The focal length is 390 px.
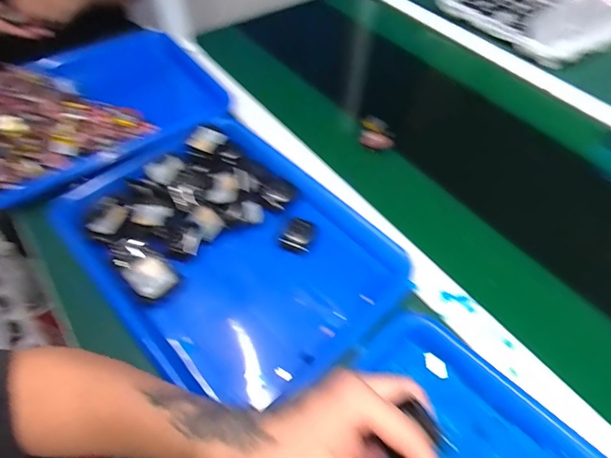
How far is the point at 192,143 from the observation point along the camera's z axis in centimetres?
49.3

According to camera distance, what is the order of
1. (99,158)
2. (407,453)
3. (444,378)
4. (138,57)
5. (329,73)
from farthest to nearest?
(329,73) → (138,57) → (99,158) → (444,378) → (407,453)

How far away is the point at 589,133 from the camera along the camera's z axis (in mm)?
588

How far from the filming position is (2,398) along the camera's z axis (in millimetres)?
279

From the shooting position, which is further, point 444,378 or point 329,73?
point 329,73

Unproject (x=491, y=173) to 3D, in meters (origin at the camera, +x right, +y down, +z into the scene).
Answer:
(0.428, -0.127, 0.897)

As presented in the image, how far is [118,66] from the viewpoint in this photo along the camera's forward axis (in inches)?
24.72

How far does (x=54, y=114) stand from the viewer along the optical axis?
48.2 centimetres

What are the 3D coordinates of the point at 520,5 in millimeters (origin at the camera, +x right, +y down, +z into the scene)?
(407, -425, 740)

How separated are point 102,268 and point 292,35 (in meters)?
0.63

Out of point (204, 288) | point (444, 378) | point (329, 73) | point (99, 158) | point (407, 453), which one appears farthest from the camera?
point (329, 73)

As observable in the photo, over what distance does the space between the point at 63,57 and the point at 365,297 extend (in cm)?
59.3

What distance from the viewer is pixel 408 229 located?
96.6 cm

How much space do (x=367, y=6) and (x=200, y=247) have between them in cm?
68.0

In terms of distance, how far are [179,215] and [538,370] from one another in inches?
15.71

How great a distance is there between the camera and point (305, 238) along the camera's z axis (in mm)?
434

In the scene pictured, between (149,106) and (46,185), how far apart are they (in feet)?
1.10

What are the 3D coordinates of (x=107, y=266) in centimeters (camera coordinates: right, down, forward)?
(-20.6, 3.9, 40.6)

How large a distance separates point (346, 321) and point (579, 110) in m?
0.51

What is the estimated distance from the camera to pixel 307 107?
0.96m

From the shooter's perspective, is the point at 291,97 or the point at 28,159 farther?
the point at 291,97

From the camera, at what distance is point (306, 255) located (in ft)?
1.40

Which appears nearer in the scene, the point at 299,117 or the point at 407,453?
the point at 407,453
